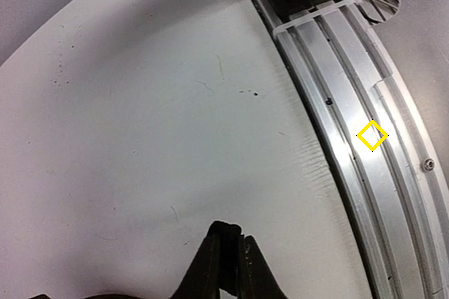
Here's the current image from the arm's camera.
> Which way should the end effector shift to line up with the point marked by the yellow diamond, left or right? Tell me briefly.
Right, I think.
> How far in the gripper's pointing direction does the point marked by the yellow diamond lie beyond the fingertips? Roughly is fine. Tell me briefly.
About 0.10 metres, forward only.
